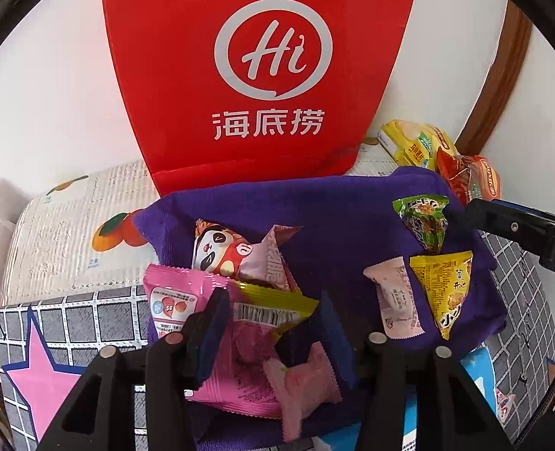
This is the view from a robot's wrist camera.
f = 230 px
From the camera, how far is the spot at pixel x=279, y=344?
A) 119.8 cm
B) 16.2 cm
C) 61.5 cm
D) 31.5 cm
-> B)
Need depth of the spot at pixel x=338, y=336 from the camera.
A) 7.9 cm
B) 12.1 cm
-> A)
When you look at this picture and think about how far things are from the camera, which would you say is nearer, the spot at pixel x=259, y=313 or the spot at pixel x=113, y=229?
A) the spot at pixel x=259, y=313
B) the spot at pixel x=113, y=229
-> A)
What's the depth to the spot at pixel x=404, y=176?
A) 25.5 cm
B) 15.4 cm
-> A)
